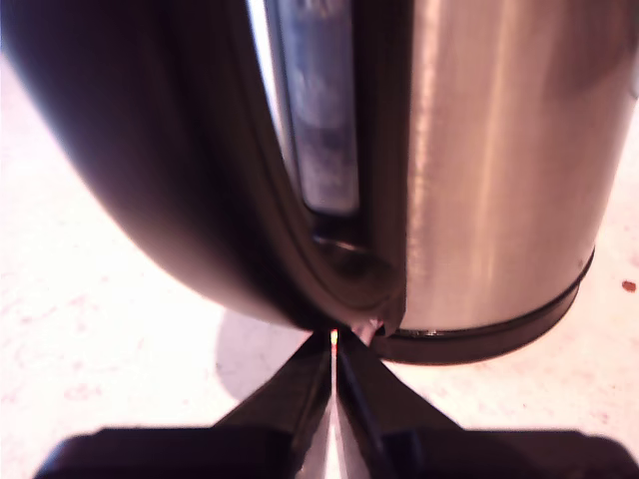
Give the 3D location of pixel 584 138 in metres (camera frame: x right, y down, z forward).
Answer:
(0.074, -0.029, 0.130)

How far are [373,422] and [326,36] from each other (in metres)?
0.08

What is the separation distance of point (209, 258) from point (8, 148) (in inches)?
16.58

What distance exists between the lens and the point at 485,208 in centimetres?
13.5

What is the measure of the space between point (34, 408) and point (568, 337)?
8.62 inches

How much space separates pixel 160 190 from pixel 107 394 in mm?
155

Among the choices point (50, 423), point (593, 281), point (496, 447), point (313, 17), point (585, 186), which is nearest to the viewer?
point (496, 447)

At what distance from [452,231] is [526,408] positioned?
0.08 m

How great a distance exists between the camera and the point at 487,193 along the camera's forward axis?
0.13m

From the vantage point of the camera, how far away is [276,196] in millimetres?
70

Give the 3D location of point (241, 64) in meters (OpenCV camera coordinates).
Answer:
(-0.010, -0.021, 0.055)

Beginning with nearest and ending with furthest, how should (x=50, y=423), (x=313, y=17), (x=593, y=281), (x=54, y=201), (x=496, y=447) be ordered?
(x=496, y=447), (x=313, y=17), (x=50, y=423), (x=593, y=281), (x=54, y=201)

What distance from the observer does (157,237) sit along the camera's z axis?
0.07 m

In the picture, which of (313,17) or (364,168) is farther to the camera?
(364,168)

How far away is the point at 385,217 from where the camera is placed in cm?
13.0

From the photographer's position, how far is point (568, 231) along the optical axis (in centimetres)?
15.7

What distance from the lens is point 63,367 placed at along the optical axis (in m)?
0.20

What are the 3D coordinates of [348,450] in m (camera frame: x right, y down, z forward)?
(0.005, 0.048, 0.104)

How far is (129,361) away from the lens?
0.650 ft

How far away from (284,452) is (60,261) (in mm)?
243

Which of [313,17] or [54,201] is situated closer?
[313,17]

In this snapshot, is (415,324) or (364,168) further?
(415,324)

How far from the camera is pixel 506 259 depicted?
152 millimetres
